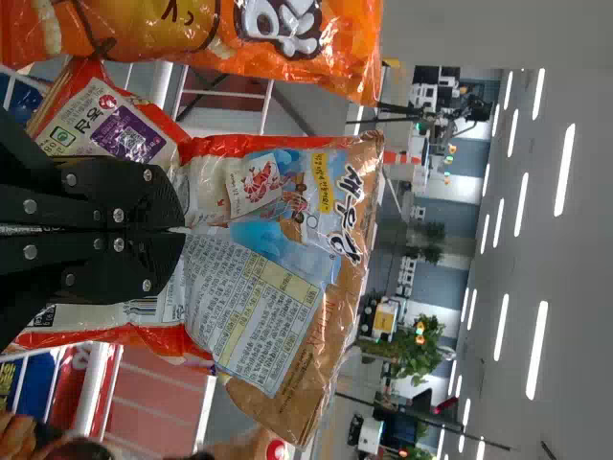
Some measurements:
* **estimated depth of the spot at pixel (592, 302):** 3.55 metres
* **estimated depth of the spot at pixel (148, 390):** 0.27 metres
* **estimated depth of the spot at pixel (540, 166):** 5.39 metres
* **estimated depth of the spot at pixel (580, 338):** 3.67 metres
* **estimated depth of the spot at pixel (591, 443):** 3.24 metres
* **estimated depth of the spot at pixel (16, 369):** 0.24 metres
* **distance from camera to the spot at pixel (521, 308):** 5.31 metres
